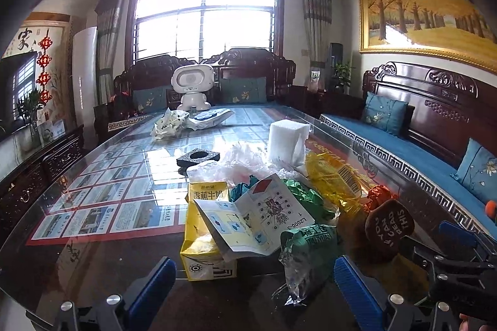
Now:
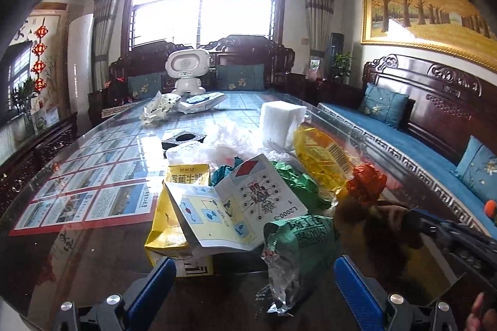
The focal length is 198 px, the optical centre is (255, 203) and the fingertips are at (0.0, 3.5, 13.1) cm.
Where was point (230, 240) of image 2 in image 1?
[252, 247]
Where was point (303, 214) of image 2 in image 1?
[311, 224]
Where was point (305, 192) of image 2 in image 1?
[312, 205]
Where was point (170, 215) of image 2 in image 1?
[198, 227]
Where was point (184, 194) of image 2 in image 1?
[211, 209]
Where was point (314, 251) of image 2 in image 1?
[320, 254]
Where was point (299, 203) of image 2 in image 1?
[307, 215]
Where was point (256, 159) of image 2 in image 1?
[270, 178]
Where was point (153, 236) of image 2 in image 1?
[187, 245]
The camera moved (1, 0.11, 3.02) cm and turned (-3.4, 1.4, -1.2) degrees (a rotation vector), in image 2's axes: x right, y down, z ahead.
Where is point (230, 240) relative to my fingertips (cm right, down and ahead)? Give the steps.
Same point in image 1: (252, 247)
Lens distortion: small
With the camera's turn undone = (252, 247) rotated by (3.4, -1.4, 1.2) degrees = (246, 235)
Parallax in x = 246 − 230 = 16 px
Pixels from centre = 246 − 255 = -9 px
Depth = (focal length × move right − pixels from centre × move ahead) / parallax = (198 × 1 − (-9) × 3.02) / 16 = (198 − (-27.18)) / 16 = 225.18 / 16 = 14.1 cm
Right of the camera = (x − centre x) × depth / focal length = (230 − 255) × 14.1 / 198 = -1.8 cm
Down from the camera = (y − centre y) × depth / focal length = (240 − 203) × 14.1 / 198 = 2.6 cm
From the fingertips = (right, down, depth) − fingertips = (-1.8, 2.6, 14.1) − (0.0, 3.5, 13.1) = (-1.8, -0.9, 1.0) cm
Is that point where the fingertips would close? maybe
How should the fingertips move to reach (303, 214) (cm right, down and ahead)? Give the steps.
Same point in image 1: (311, 224)
Lens distortion: small
With the camera's turn undone = (311, 224) rotated by (3.4, -1.4, 1.2) degrees = (305, 213)
Parallax in x = 305 − 303 = 2 px, too small to triangulate
Depth by eye ≈ 14.5 cm
Right of the camera = (x − centre x) × depth / focal length = (303 − 255) × 14.5 / 198 = 3.5 cm
Down from the camera = (y − centre y) × depth / focal length = (214 − 203) × 14.5 / 198 = 0.8 cm
From the fingertips = (right, down, depth) − fingertips = (3.5, 0.8, 14.5) − (0.0, 3.5, 13.1) = (3.5, -2.7, 1.4) cm
Is that point where the fingertips would close? no
